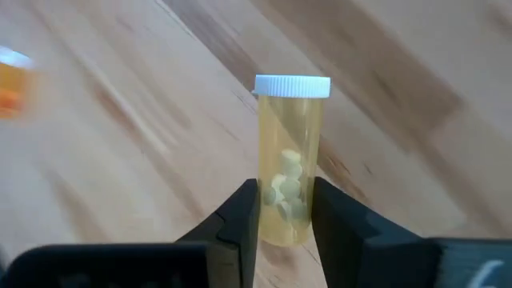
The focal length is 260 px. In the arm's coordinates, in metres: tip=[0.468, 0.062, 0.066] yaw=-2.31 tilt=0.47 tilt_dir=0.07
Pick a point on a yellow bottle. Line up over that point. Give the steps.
Yellow bottle: at (290, 160)
Going straight down, the gripper lands at: (286, 187)
Gap right in the image ≈ 0.005 m
Gap up in the image ≈ 0.013 m
Image right, in the arm's axes = (cos(yaw), sin(yaw)) = (cos(-2.31), sin(-2.31)) = (-0.674, -0.739)
Image up, in the arm's axes = (-sin(yaw), cos(yaw)) = (0.739, -0.674)
Move = gap right × image right + gap up × image up = 0.005 × (-0.674, -0.739) + 0.013 × (0.739, -0.674) = (0.006, -0.012) m
Goal = tip + move = (0.468, 0.062) + (0.006, -0.012) = (0.474, 0.050) m
Distance to move = √(0.006² + (-0.012)²) = 0.013 m
Lined up before moving (within 0.02 m)? 0.013 < 0.02, so yes
